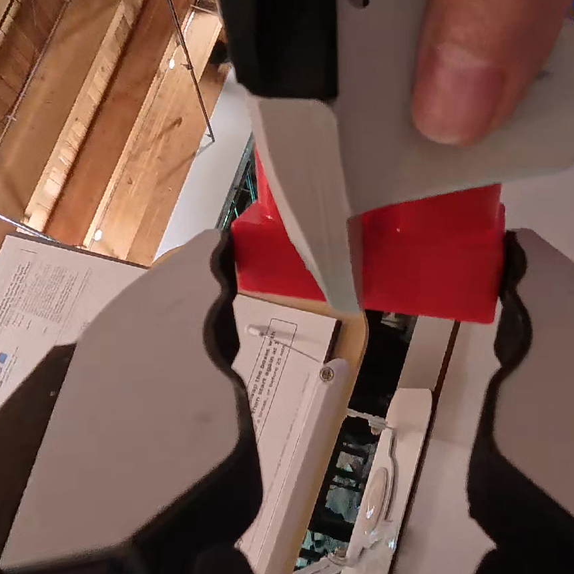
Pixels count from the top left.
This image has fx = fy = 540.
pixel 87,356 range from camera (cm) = 9.2
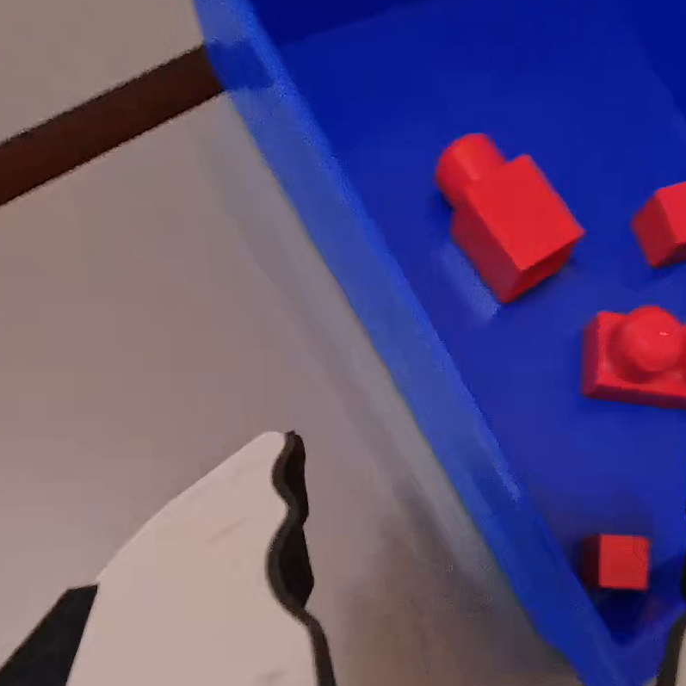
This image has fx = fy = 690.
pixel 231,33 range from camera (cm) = 23.8
